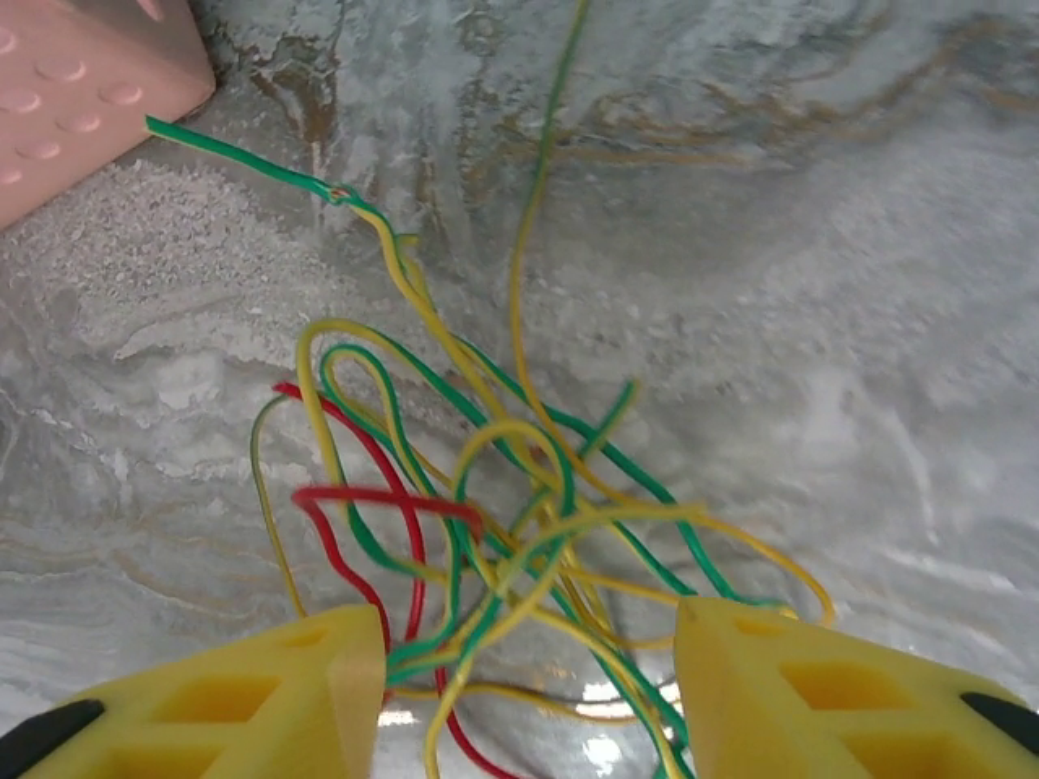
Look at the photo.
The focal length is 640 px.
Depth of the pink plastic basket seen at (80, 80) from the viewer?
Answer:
14.2 centimetres.
